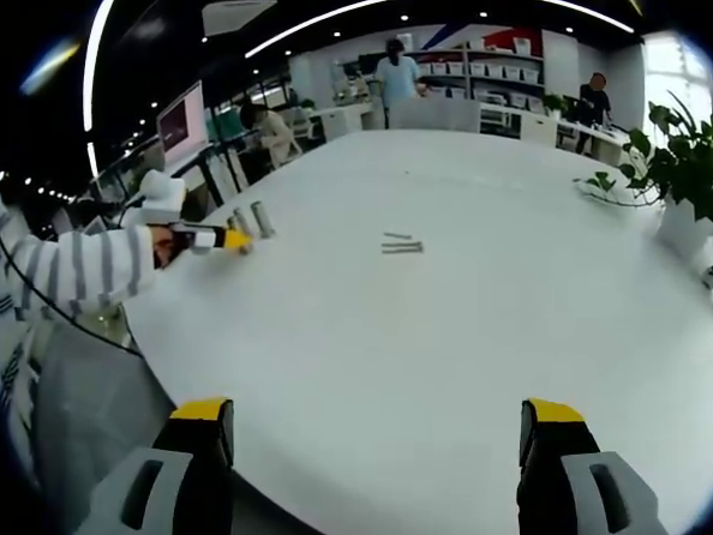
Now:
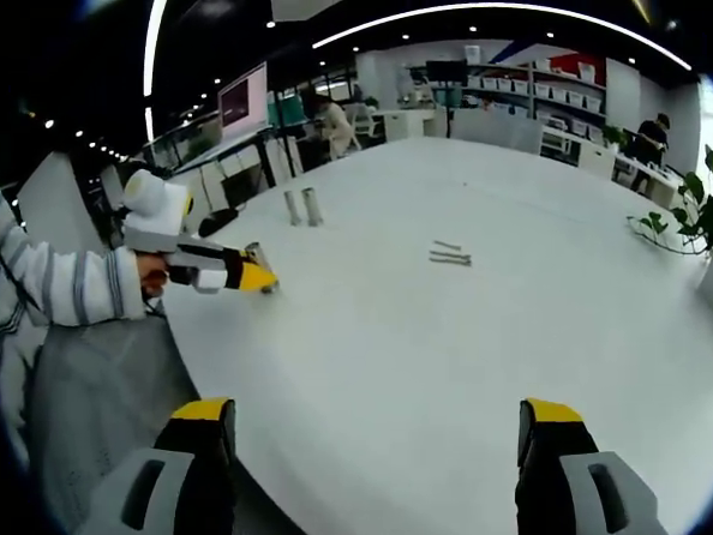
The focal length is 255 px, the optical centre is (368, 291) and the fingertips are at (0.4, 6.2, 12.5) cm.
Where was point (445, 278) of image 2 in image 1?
[399, 269]
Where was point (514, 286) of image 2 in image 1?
[469, 264]
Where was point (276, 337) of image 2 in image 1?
[248, 353]
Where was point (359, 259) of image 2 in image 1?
[314, 264]
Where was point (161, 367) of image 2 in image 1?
[148, 407]
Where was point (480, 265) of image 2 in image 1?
[433, 249]
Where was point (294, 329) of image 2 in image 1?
[263, 342]
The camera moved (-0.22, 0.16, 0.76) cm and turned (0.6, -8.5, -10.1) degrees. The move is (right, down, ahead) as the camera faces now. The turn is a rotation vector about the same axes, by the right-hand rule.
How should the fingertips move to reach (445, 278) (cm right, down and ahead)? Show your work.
Match in image 1: (399, 269)
Lens distortion: small
Corrected for the turn = (399, 269) rotated by (-0.6, 8.5, 10.1) degrees = (441, 280)
Parallax in x = 441 - 445 = -4 px, too small to triangulate
Estimated depth ≈ 28.0 cm
Right of the camera = (x - centre x) * depth / focal length = (445 - 368) * 28.0 / 255 = 8.5 cm
Down from the camera = (y - centre y) * depth / focal length = (278 - 291) * 28.0 / 255 = -1.4 cm
Offset = (right, down, depth) - fingertips = (8.5, -1.4, 28.0) - (0.4, 6.2, 12.5) = (8.1, -7.6, 15.5) cm
Between the fingers? no
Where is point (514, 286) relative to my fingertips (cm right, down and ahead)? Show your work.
Match in image 1: (469, 264)
Lens distortion: too large to triangulate
Estimated depth ≈ 25.5 cm
Right of the camera ≈ 16.4 cm
Down from the camera ≈ -0.6 cm
Offset = (right, down, depth) - fingertips = (16.4, -0.6, 25.5) - (0.4, 6.2, 12.5) = (16.0, -6.8, 13.0) cm
Between the fingers? no
